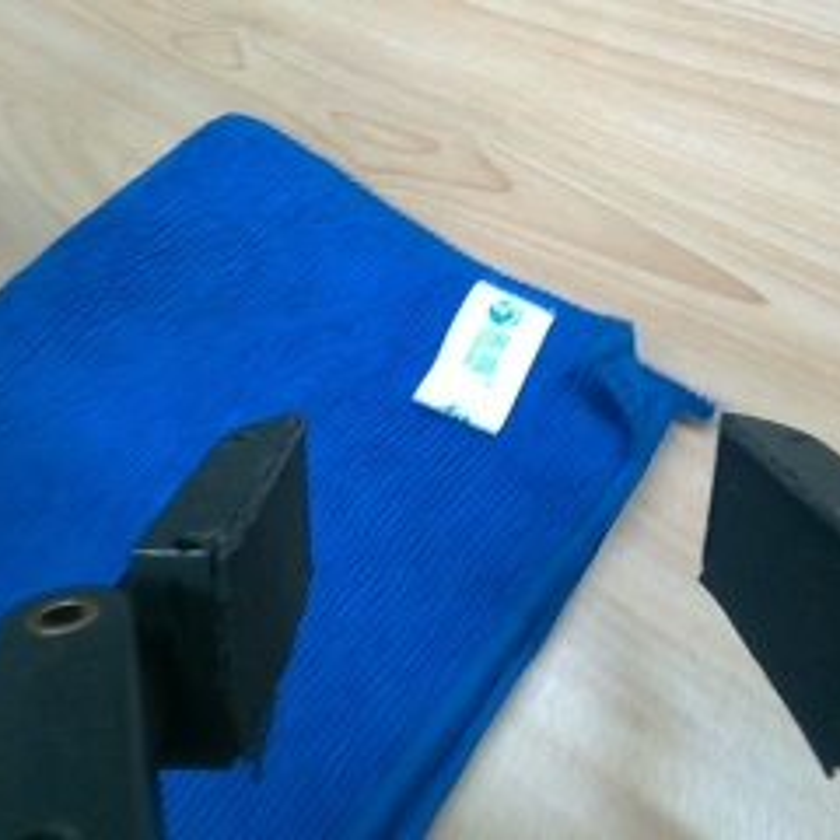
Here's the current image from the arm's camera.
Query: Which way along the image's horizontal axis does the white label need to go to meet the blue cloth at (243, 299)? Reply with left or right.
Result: left
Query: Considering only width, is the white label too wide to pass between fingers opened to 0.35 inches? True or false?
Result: true
